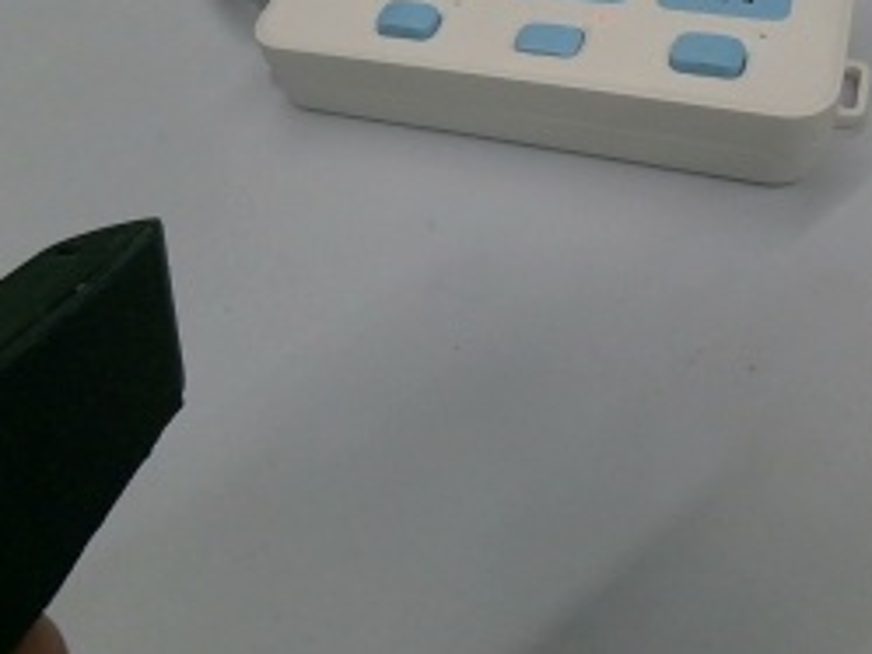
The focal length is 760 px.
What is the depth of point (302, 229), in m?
0.220
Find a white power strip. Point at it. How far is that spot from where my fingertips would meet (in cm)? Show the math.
Where the fingertips would meet: at (555, 288), depth ≈ 11.4 cm
White power strip: at (632, 40), depth ≈ 20.0 cm
Ahead = object depth - fingertip depth = 20.0 - 11.4 = 8.6 cm
Right of the fingertips ≈ 2.8 cm
Down from the fingertips ≈ -6.0 cm
Distance = √(ahead² + right² + down²) = √(8.6² + 2.8² + (-6.0)²) = 10.9 cm
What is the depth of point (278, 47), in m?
0.223
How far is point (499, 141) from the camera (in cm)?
22.6
